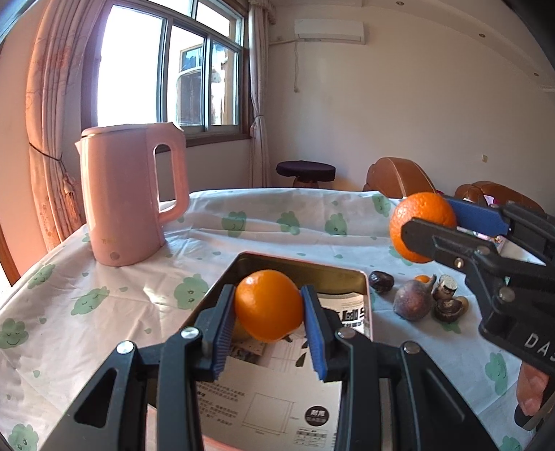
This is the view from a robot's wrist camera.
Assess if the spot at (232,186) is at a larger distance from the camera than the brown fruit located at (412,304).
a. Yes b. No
a
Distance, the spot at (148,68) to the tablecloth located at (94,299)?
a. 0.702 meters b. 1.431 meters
b
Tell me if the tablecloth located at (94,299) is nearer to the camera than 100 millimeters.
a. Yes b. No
b
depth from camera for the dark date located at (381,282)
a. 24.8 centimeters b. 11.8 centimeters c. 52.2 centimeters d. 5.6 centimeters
a
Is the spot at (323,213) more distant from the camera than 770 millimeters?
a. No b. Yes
a
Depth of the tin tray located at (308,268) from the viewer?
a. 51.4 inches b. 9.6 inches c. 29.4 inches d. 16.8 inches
b
